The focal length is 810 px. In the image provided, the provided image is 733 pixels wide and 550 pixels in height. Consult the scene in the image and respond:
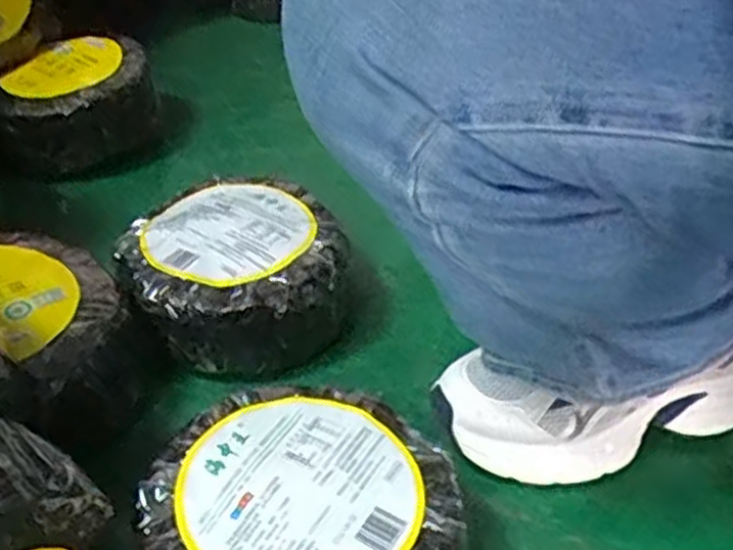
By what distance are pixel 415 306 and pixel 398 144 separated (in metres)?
0.47

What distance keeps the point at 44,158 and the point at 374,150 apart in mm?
634

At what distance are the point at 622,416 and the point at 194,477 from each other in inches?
12.71

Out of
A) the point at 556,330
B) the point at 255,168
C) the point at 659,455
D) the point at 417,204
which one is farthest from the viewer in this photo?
the point at 255,168

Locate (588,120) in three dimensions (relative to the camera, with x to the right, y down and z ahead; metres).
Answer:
(0.086, -0.060, 0.335)

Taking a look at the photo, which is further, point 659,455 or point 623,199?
point 659,455

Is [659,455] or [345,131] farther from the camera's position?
[659,455]

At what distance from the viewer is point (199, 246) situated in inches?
27.32

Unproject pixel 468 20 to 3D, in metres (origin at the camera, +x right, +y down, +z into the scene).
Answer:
(0.038, -0.095, 0.322)

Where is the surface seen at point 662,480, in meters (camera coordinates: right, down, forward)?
(0.226, 0.158, 0.632)

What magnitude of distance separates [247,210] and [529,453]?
32.7 cm

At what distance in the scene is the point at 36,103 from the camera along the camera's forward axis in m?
0.89

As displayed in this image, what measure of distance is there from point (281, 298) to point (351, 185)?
329mm

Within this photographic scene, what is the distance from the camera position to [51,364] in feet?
1.91

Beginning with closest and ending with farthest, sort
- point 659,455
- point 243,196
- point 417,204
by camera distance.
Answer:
point 417,204
point 659,455
point 243,196

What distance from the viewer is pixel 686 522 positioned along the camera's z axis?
606mm

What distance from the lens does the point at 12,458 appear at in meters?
0.40

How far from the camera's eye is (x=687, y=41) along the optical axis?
33.5 cm

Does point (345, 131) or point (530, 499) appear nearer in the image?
point (345, 131)

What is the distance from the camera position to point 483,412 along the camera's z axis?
0.61 metres

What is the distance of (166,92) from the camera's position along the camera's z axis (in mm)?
1027

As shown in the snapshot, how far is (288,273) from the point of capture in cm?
67.3

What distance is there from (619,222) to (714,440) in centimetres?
34.4
